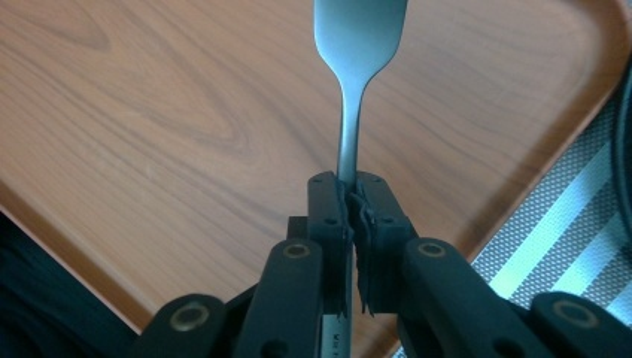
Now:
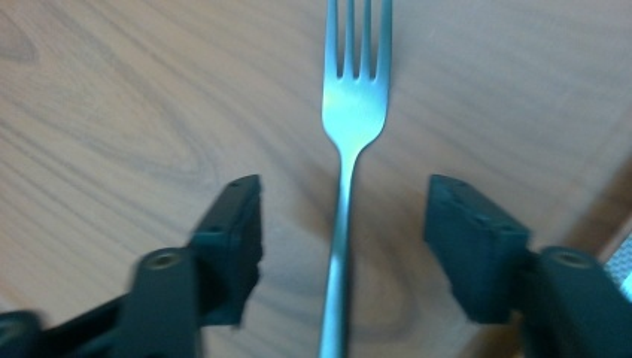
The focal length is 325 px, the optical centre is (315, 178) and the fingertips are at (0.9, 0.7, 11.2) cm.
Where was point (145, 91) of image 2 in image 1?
[194, 77]
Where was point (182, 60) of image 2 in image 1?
[224, 54]
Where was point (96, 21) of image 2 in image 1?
[158, 20]
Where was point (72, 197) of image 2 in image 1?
[132, 156]
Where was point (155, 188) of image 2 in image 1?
[199, 151]
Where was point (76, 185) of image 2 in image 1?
[136, 147]
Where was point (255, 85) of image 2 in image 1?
[279, 76]
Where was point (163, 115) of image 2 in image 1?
[207, 95]
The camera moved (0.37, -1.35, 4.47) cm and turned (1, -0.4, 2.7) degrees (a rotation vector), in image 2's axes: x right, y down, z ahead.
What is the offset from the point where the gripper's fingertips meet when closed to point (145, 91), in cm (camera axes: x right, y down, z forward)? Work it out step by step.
In image 1: (194, 77)
Lens distortion: small
With the camera's turn undone = (194, 77) rotated by (-1, 0.4, -2.7) degrees = (193, 89)
Disparity in x = 193 - 145 = 48 px
Pixels from centre = 193 - 315 = -122 px
Depth = (focal length × move right - pixels from centre × move ahead) / disparity = (325 × 0.37 - (-122) × 4.47) / 48 = (120.25 - (-545.34)) / 48 = 665.59 / 48 = 13.9 cm
Right of the camera = (x - centre x) × depth / focal length = (145 - 315) × 13.9 / 325 = -7.3 cm
Down from the camera = (y - centre y) × depth / focal length = (91 - 178) × 13.9 / 325 = -3.7 cm
From the fingertips = (right, down, depth) - fingertips = (-7.3, -3.7, 13.9) - (0.9, 0.7, 11.2) = (-8.2, -4.4, 2.7) cm
Would the fingertips close on that exact spot? no
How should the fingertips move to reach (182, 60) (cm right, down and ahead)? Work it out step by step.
In image 1: (224, 54)
Lens distortion: small
With the camera's turn undone = (224, 54) rotated by (-1, 0.4, -2.7) degrees = (221, 65)
Disparity in x = 221 - 182 = 39 px
Pixels from centre = 221 - 315 = -94 px
Depth = (focal length × move right - pixels from centre × move ahead) / disparity = (325 × 0.37 - (-94) × 4.47) / 39 = (120.25 - (-420.18)) / 39 = 540.43 / 39 = 13.9 cm
Right of the camera = (x - centre x) × depth / focal length = (182 - 315) × 13.9 / 325 = -5.7 cm
Down from the camera = (y - centre y) × depth / focal length = (60 - 178) × 13.9 / 325 = -5.0 cm
From the fingertips = (right, down, depth) - fingertips = (-5.7, -5.0, 13.9) - (0.9, 0.7, 11.2) = (-6.6, -5.7, 2.7) cm
Would the fingertips close on that exact spot? no
